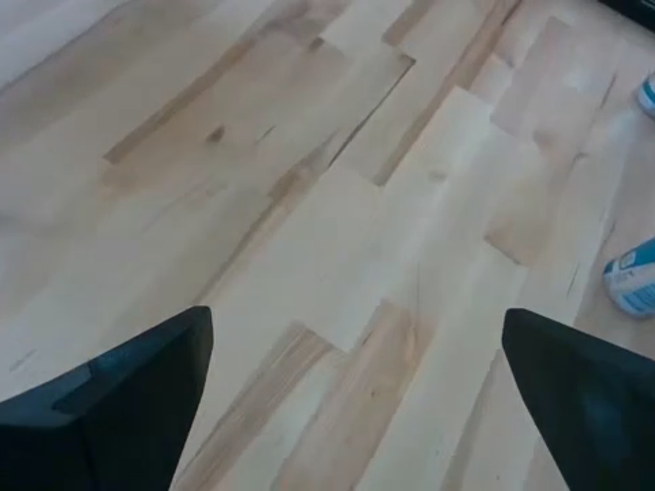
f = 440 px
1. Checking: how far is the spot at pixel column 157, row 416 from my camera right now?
~0.078 m
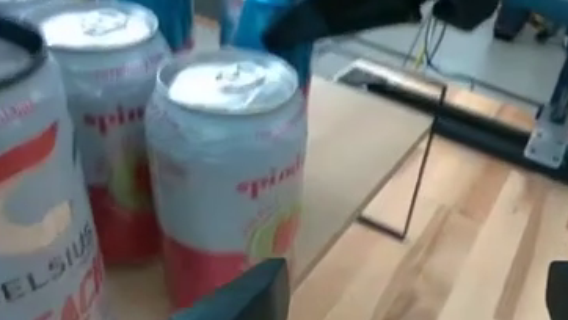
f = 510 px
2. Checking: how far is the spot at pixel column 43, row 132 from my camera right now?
~0.131 m
